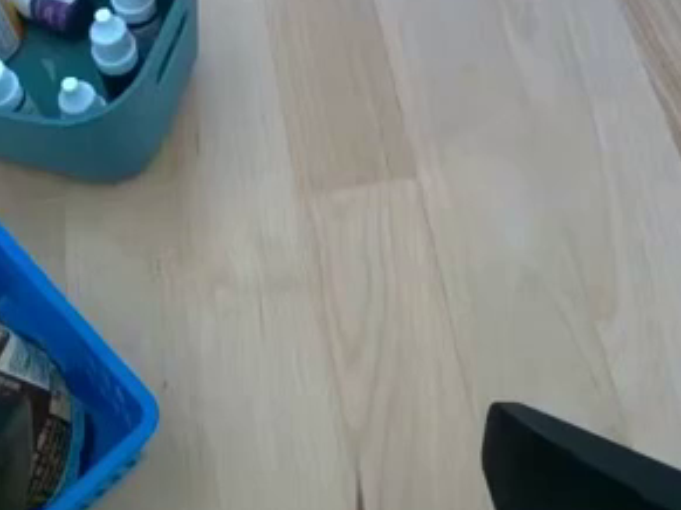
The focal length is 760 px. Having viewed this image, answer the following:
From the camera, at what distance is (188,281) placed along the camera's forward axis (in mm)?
287

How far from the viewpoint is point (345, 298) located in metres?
0.29

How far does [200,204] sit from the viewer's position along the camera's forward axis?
0.30 m

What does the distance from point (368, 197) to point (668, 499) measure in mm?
229

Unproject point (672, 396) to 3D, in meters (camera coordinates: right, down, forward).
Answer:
(0.107, 0.048, 0.275)

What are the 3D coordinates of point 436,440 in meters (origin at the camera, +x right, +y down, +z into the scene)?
(0.031, 0.063, 0.265)

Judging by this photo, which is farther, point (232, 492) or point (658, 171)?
point (658, 171)

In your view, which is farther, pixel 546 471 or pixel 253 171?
pixel 253 171

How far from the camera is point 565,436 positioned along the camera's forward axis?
0.319ft

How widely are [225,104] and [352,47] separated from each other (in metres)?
0.06

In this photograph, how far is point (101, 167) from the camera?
11.29 inches

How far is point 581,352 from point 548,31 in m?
0.14

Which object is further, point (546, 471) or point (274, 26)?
point (274, 26)

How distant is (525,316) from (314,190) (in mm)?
91

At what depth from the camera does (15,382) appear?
0.711ft

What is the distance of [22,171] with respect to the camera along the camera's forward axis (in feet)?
1.00

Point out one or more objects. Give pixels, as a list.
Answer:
- bin (17, 45)

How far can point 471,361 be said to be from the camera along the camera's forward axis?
0.28 meters
